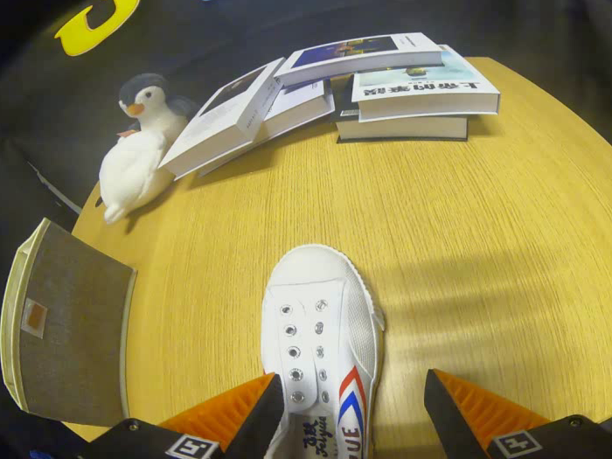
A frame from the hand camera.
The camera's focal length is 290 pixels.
distance from pixel (571, 362) to the round light-wood table at (528, 230)? Not visible? Then just say null. Answer: roughly 14.4 centimetres
How far apart, point to point, are pixel (385, 366) and pixel (273, 79)? Answer: roughly 48.2 centimetres
Between pixel (563, 203) and pixel (273, 83), what's the distance? Answer: roughly 44.7 centimetres
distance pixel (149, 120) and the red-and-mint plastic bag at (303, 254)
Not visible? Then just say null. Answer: null
